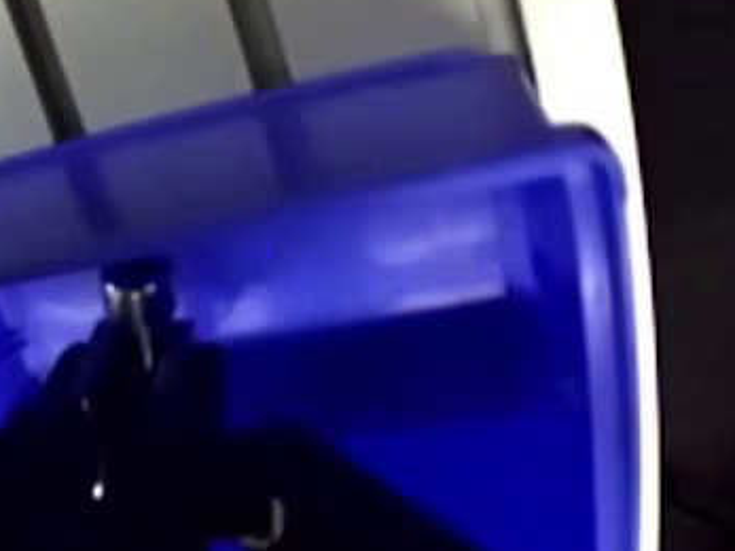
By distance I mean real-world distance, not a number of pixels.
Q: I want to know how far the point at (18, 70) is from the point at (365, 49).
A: 80 mm.
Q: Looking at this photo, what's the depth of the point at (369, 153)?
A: 115 mm.
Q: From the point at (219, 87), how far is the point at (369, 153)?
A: 69 mm.
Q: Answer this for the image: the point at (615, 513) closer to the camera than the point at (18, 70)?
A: Yes.
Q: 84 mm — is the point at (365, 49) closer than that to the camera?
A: No.
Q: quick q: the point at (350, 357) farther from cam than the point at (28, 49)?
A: Yes.
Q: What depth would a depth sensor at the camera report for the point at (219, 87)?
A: 171 mm.
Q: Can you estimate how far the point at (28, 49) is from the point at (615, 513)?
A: 157 mm.
